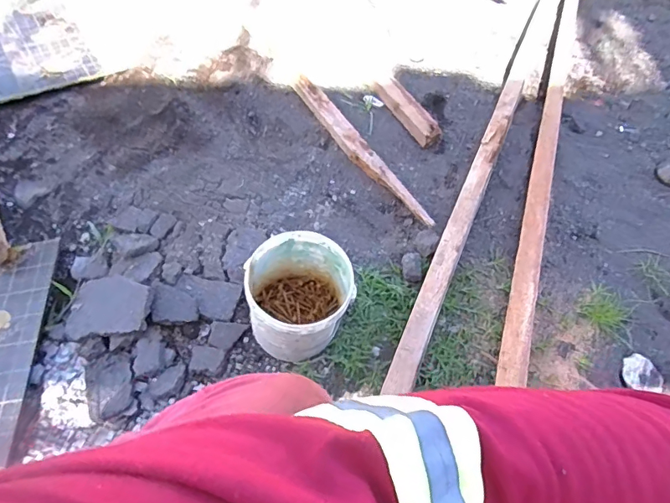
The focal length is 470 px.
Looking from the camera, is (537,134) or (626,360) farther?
(537,134)

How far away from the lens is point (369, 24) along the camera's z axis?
1.375 m

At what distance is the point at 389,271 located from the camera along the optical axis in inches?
37.82

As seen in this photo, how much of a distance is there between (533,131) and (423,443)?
3.669 feet

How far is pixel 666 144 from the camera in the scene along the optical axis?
1.117 meters

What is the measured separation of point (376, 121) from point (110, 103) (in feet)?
2.147

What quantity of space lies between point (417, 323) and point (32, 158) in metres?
0.938

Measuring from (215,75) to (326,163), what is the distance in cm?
40.5

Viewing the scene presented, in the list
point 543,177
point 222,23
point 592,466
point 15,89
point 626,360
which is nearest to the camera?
point 592,466

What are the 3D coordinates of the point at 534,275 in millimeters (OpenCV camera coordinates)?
(388, 46, 881)

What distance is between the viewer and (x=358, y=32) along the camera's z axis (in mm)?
1347

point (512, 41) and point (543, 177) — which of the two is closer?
point (543, 177)

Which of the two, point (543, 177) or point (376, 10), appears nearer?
point (543, 177)

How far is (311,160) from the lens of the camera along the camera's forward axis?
3.623 feet

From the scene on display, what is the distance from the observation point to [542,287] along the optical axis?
943mm

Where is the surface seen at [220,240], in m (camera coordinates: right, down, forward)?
(-0.237, -0.024, 0.988)

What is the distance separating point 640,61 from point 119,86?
55.14 inches

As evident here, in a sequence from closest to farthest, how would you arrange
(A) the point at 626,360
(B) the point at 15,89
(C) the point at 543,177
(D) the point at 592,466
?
(D) the point at 592,466, (A) the point at 626,360, (C) the point at 543,177, (B) the point at 15,89

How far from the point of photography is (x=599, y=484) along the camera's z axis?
212 mm

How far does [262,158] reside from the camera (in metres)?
1.100

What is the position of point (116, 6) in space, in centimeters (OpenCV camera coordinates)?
(-62.5, -70.5, 137.7)

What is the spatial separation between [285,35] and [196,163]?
50.2cm

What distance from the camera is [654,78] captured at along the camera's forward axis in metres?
1.211
